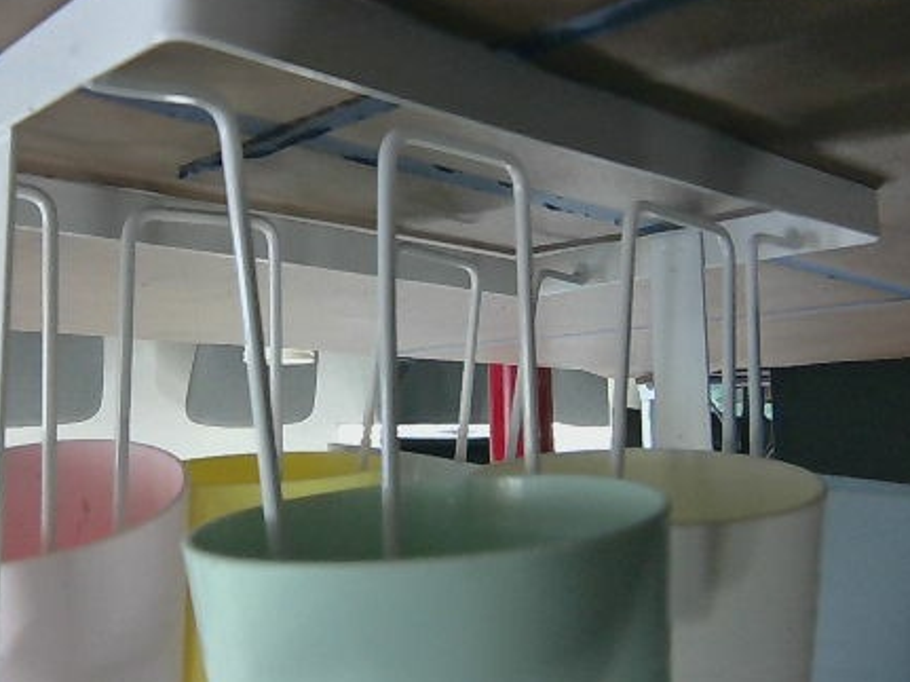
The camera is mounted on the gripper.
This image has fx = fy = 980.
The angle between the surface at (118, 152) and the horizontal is 1°.
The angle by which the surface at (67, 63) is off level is 89°.
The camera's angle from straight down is 84°.
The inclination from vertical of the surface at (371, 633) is 12°.
